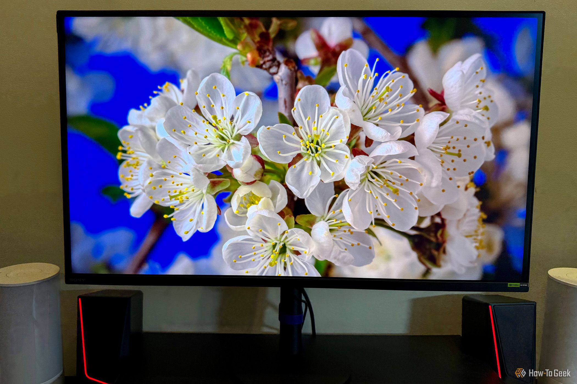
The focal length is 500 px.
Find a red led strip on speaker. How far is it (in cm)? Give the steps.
Location: (494, 341)
Edges: (490, 305), (499, 377)
Apparent span = √((499 − 490)² + (377 − 305)²) = 73 px
Real span ≈ 10.8 cm
Depth = focal length × real span / apparent span = 500 × 10.8 / 73 = 74.0 cm
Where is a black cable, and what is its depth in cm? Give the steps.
Location: (310, 311)
Edges: (303, 288), (315, 335)
Apparent span = √((315 − 303)² + (335 − 288)²) = 49 px
Real span ≈ 8.2 cm
Depth = focal length × real span / apparent span = 500 × 8.2 / 49 = 83.7 cm
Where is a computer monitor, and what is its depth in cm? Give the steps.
Location: (300, 148)
Edges: (64, 145), (535, 148)
Apparent span = √((535 − 64)² + (148 − 145)²) = 471 px
Real span ≈ 69.0 cm
Depth = focal length × real span / apparent span = 500 × 69.0 / 471 = 73.2 cm
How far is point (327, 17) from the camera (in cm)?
71.4
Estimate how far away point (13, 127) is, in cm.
85.3
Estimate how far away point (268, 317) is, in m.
0.877
